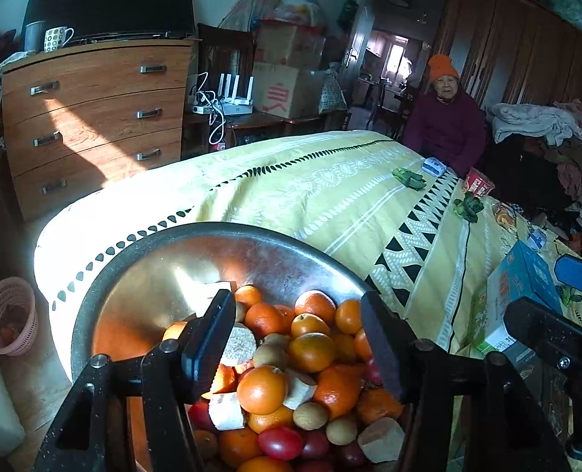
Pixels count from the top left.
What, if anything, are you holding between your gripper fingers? I am not holding anything between my gripper fingers.
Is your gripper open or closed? Open
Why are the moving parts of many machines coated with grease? Grease reduces friction and wear between parts that rub against each other.
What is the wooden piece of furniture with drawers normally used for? Storing clothes and household items
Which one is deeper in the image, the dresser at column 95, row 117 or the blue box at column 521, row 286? dresser
